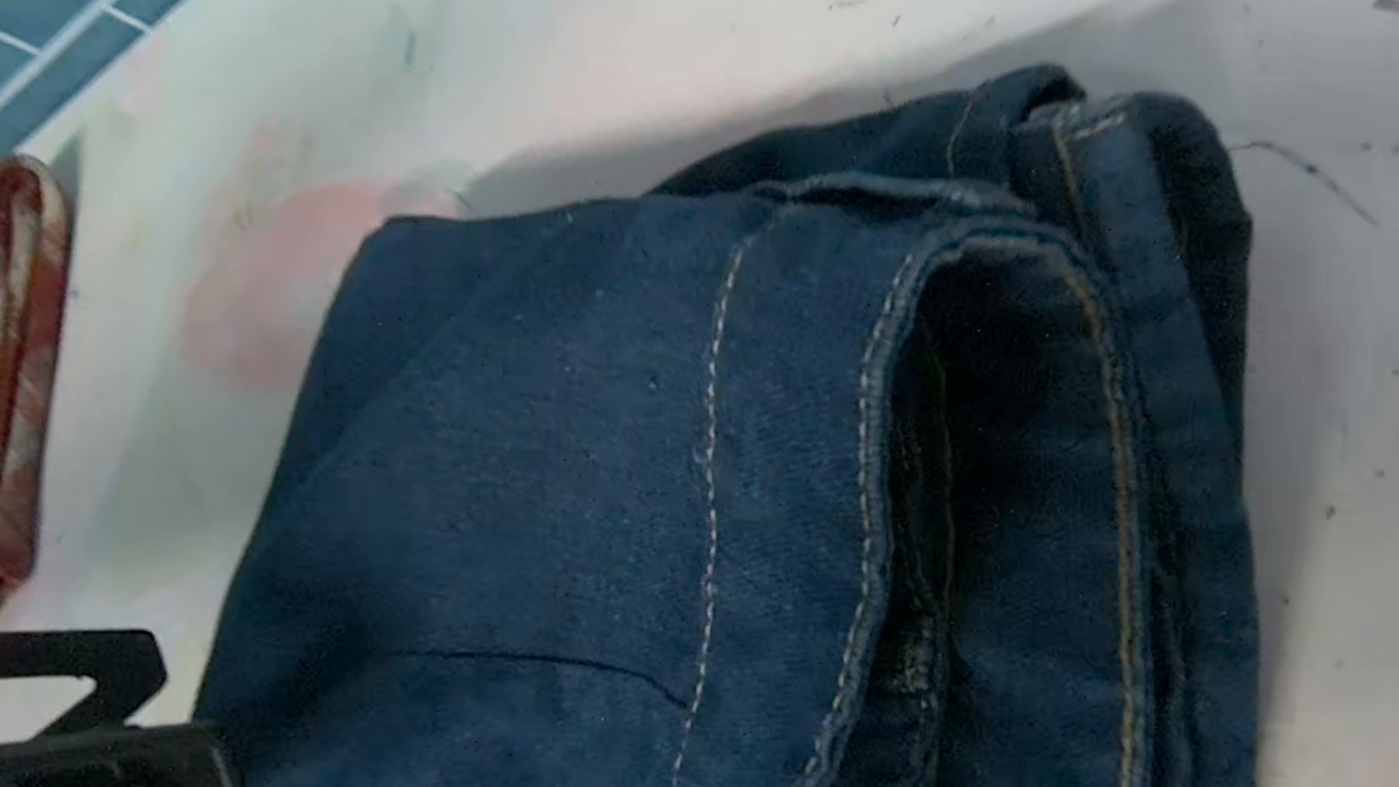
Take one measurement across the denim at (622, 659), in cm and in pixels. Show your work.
Physical size ≈ 21.2 cm
Edges: (210, 663), (1257, 653)
Size in pixels = sqrt((1257 - 210)^2 + (663 - 653)^2) = 1047 px
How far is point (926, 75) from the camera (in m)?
0.239
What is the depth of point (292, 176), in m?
0.397
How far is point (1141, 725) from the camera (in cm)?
15.3
